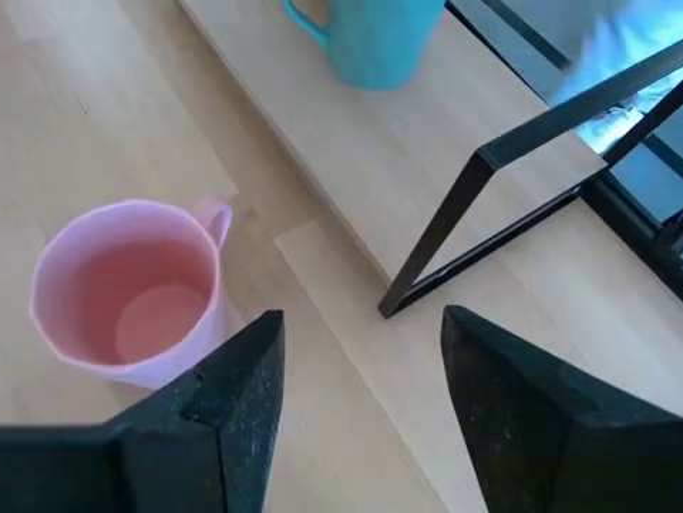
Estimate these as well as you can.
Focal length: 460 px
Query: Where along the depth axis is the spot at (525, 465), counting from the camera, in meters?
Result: Looks like 0.073m.
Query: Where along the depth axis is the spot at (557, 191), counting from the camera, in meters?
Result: Looks like 0.335m.
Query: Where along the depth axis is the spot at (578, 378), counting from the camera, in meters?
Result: Looks like 0.073m.
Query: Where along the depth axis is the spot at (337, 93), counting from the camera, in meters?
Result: Looks like 0.354m.
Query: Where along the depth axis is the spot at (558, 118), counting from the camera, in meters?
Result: Looks like 0.176m.
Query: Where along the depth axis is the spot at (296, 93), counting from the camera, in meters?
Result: Looks like 0.350m.
